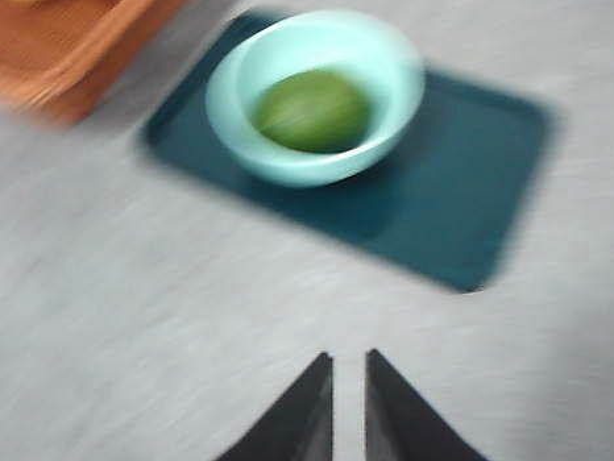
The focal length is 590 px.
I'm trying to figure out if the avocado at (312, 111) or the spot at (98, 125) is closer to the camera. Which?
The avocado at (312, 111) sits closer.
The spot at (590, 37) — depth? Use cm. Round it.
The depth is 46cm.
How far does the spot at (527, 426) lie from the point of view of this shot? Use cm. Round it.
Estimated at 32cm.
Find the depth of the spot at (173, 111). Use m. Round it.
It's about 0.44m away.
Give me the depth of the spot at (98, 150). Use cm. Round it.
I'd say 43cm.
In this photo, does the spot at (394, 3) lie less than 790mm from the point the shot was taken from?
yes
